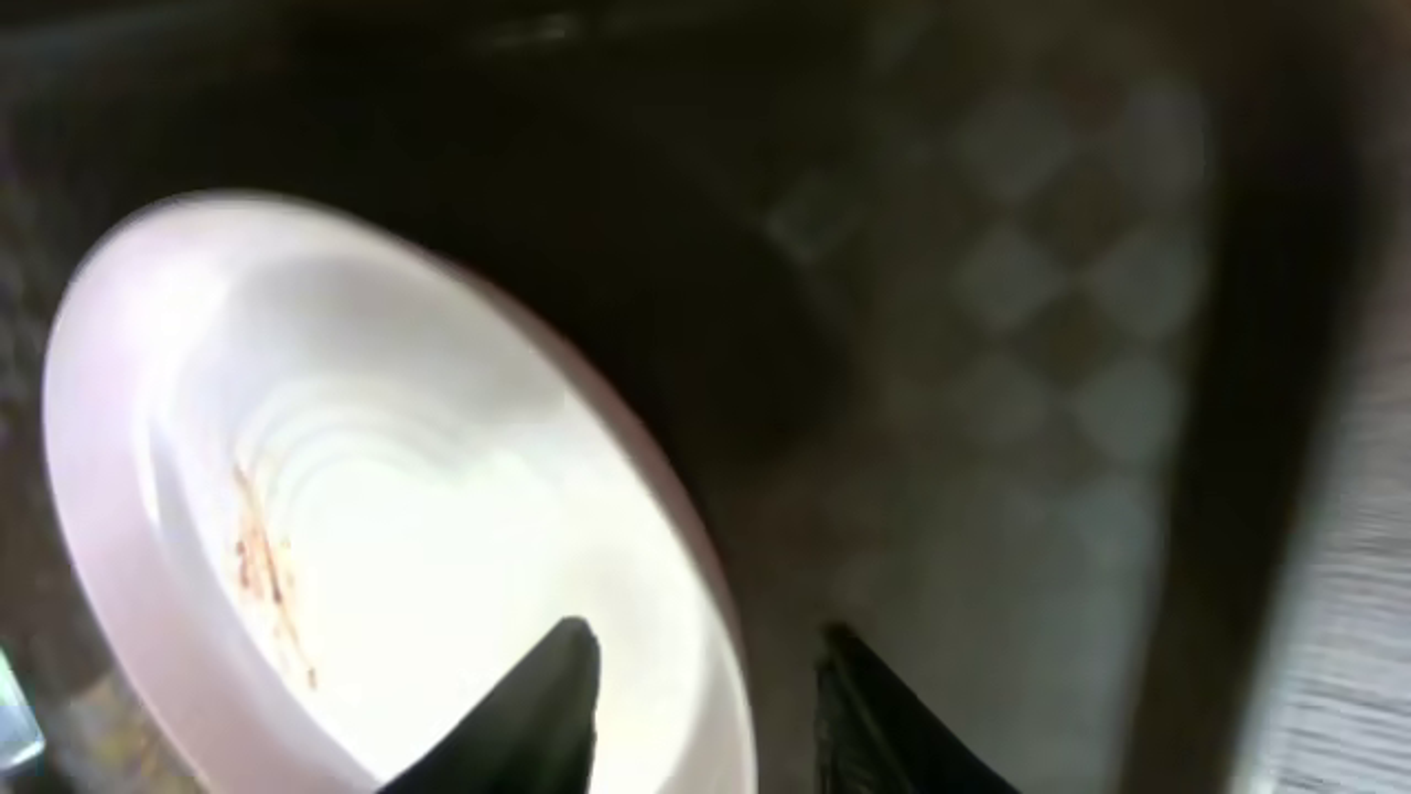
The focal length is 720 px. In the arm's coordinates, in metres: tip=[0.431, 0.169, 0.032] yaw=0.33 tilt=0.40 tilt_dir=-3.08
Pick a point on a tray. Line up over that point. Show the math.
Tray: at (1015, 356)
Going straight down, the gripper lands at: (781, 524)
Gap right in the image ~ 0.034 m
Gap up in the image ~ 0.035 m
Image right, in the arm's axes = (cos(yaw), sin(yaw)) = (cos(0.33), sin(0.33)) = (0.946, 0.324)
Image up, in the arm's axes = (-sin(yaw), cos(yaw)) = (-0.324, 0.946)
Move = gap right * image right + gap up * image up = 0.034 * (0.946, 0.324) + 0.035 * (-0.324, 0.946) = (0.021, 0.044) m
Goal = tip + move = (0.431, 0.169) + (0.021, 0.044) = (0.452, 0.213) m
Distance to move = sqrt(0.021**2 + 0.044**2) = 0.049 m
Already lined up (within 0.02 m)? 0.049 >= 0.02, so no
